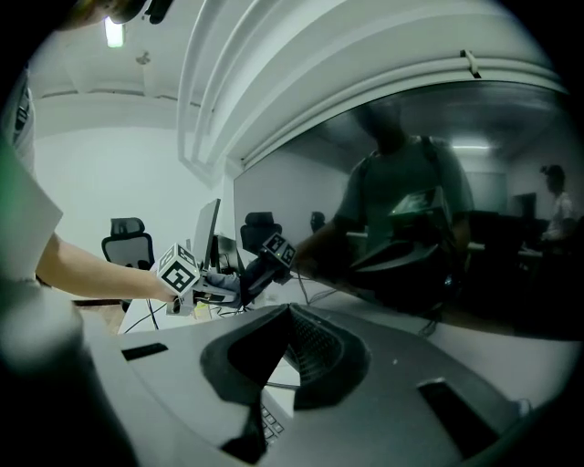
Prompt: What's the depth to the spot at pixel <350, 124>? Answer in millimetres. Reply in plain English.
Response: The spot at pixel <350, 124> sits about 94 millimetres away.

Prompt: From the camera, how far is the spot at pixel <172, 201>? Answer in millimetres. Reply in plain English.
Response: It's roughly 1425 millimetres from the lens.

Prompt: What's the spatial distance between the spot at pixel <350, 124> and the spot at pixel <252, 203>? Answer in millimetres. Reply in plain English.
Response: Around 194 millimetres.

